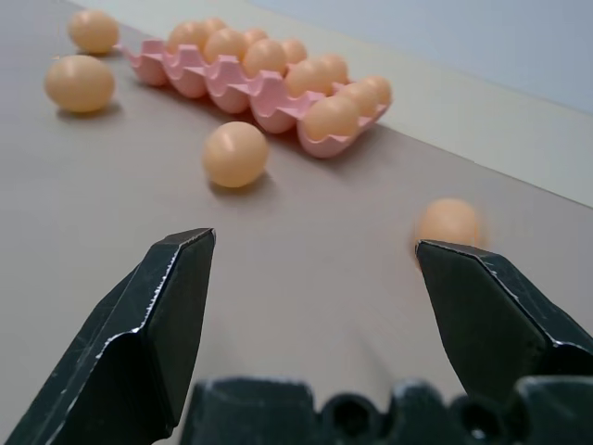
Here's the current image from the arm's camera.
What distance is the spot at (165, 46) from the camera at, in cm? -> 36.0
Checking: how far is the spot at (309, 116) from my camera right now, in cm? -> 27.8
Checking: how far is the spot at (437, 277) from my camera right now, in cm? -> 9.2
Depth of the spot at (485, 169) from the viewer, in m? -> 0.339
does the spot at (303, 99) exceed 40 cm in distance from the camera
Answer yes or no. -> No
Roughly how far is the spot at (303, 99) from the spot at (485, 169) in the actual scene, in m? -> 0.182
